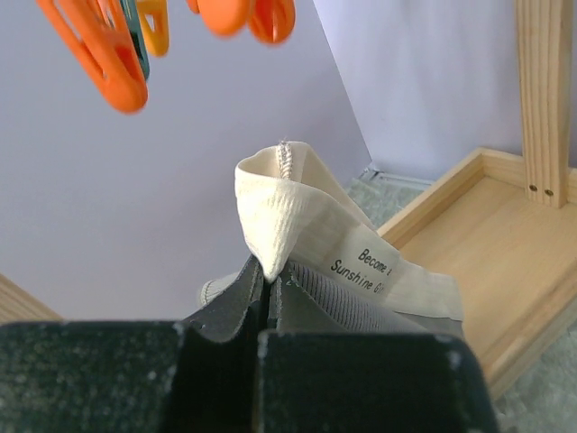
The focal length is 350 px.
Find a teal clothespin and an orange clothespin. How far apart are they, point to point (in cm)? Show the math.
Teal clothespin: pixel (129, 13), depth ≈ 13.9 cm
Orange clothespin: pixel (103, 50), depth ≈ 12.6 cm
Gap across the image ≈ 2.1 cm
Depth gap = 13.9 - 12.6 = 1.3 cm
Total distance = √(gap across the image² + depth gap²) = √(2.1² + 1.3²) = 2.5 cm
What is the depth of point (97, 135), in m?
0.44
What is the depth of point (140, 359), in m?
0.03
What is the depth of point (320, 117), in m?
0.66
